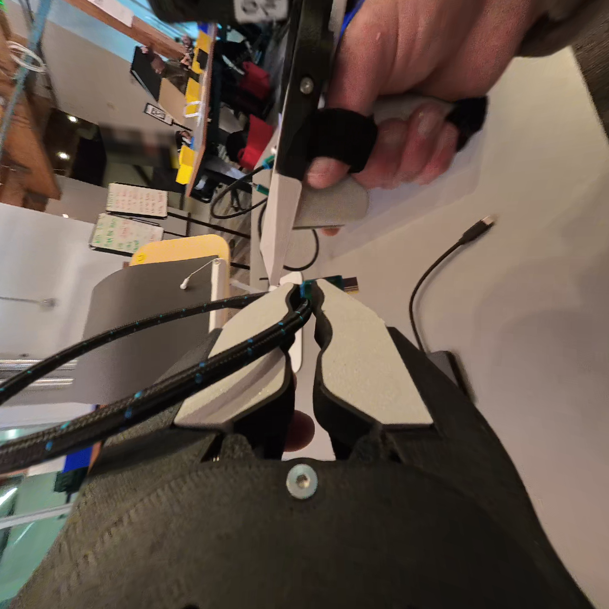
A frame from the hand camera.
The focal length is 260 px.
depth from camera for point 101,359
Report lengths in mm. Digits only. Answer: 546
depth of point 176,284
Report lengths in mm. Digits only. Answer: 525
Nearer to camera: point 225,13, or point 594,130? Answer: point 225,13
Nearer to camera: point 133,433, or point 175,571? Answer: point 175,571
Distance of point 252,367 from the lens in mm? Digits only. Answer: 78
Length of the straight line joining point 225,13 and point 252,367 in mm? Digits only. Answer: 199
